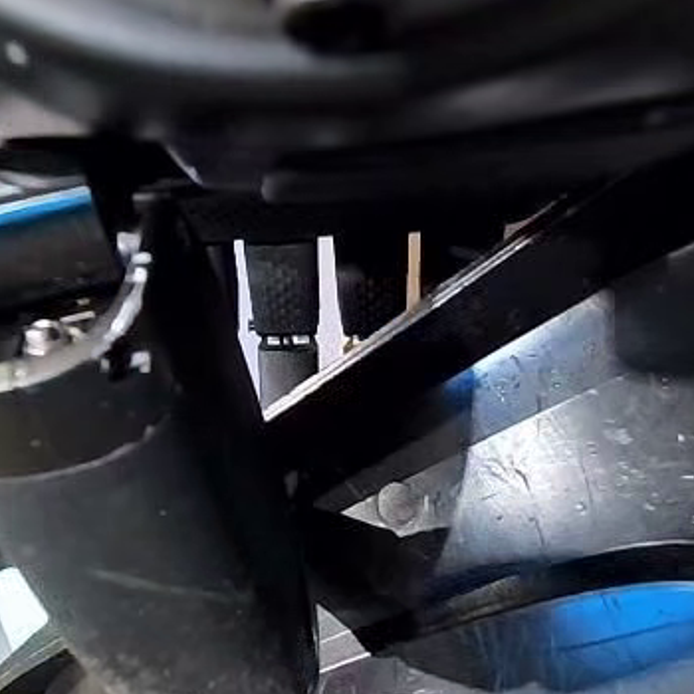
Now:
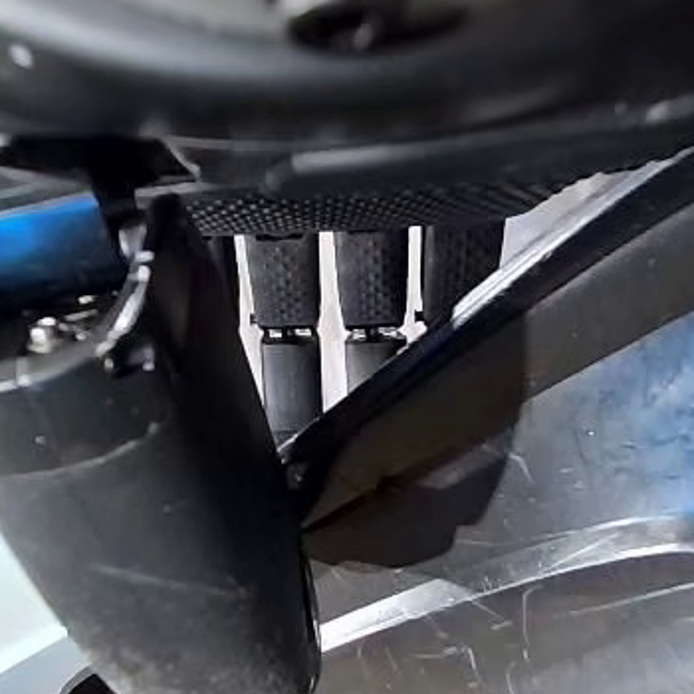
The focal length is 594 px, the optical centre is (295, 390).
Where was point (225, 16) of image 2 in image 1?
moved
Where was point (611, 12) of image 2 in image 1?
on the gripper
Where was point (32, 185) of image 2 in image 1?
moved
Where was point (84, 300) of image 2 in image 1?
moved
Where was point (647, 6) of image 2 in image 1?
on the gripper
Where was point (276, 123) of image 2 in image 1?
on the gripper
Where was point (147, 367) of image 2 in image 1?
on the gripper
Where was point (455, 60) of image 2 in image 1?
on the gripper
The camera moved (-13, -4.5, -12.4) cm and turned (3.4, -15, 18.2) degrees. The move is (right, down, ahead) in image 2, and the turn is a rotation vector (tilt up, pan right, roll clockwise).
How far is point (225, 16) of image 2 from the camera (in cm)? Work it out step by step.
Same point in image 1: it moved, so can't triangulate
Depth by eye ≈ 4.4 cm
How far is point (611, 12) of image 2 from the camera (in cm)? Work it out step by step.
Same point in image 1: it moves with the camera, so can't triangulate
Depth by eye ≈ 4.6 cm
